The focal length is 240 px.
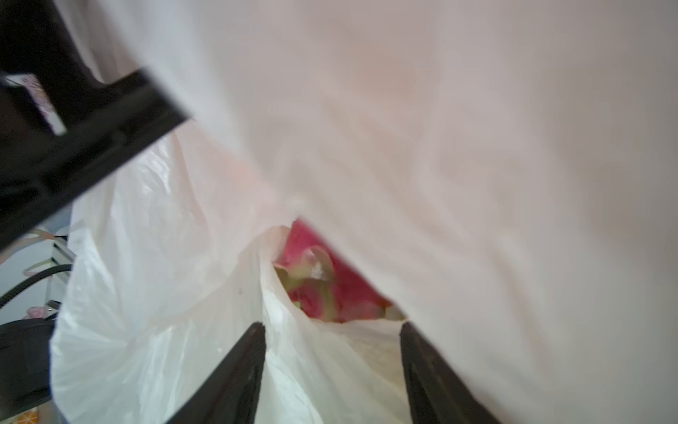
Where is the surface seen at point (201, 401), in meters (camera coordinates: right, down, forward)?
(-0.032, 0.047, 0.059)

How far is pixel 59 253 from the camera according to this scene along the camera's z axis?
476 millimetres

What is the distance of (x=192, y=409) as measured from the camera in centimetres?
5.7

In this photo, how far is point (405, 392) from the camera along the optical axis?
126 millimetres

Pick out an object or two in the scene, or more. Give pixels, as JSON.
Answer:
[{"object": "dragon fruit", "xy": [315, 278]}]

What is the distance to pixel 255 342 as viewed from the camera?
0.275 feet

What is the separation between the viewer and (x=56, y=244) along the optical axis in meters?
0.483

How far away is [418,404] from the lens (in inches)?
3.15

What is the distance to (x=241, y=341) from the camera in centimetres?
8.0

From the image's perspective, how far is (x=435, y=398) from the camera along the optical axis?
65 millimetres
